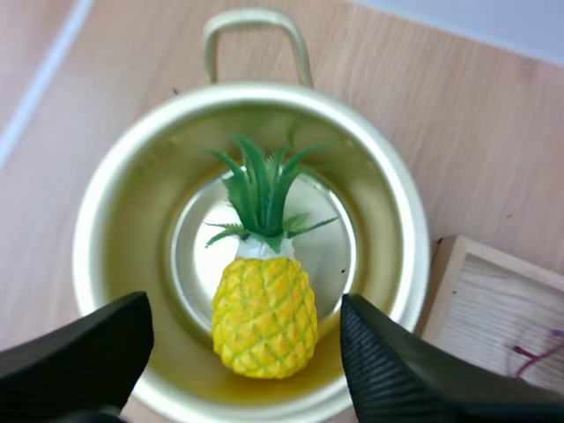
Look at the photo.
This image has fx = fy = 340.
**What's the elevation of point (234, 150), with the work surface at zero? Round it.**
Around 0.03 metres.

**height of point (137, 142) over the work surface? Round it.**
Around 0.07 metres.

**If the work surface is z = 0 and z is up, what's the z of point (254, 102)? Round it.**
Around 0.07 metres.

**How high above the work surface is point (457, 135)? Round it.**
Around 0.00 metres.

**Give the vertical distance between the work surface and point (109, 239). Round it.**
Around 0.06 metres.

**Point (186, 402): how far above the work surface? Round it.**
Around 0.07 metres.

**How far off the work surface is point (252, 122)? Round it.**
Around 0.05 metres.

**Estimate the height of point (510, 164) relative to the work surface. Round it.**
Around 0.00 metres.

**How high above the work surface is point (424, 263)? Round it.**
Around 0.07 metres.

